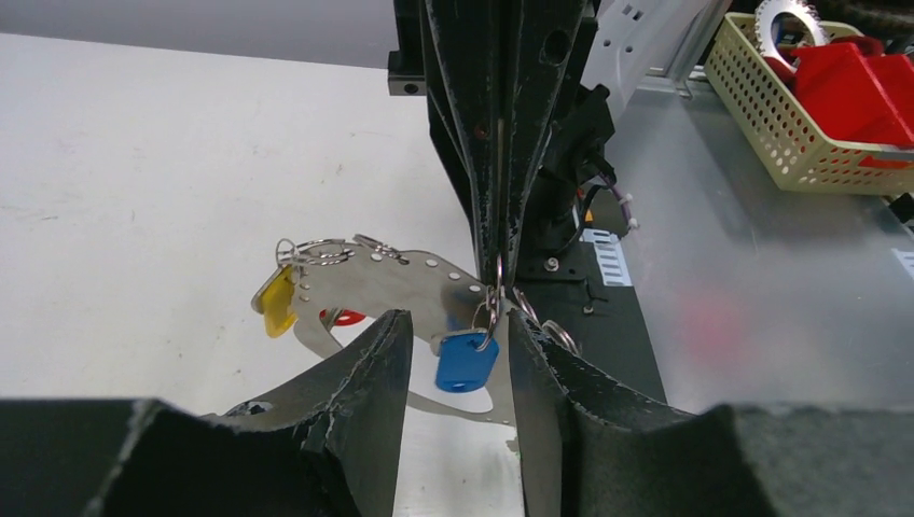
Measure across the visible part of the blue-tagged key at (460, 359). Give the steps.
True span ≈ 2.1 cm
Edges: (440, 357), (494, 364)
Span in pixels = √((494 - 440)² + (364 - 357)²) = 54 px
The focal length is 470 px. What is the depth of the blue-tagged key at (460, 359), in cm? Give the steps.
Depth = focal length × true span / span in pixels = 470 × 2.1 / 54 = 18.3 cm
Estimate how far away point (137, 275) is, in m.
0.390
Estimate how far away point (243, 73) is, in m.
0.564
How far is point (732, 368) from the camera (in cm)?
41.1
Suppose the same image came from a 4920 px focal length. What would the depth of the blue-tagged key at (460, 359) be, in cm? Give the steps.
Depth = focal length × true span / span in pixels = 4920 × 2.1 / 54 = 191.3 cm
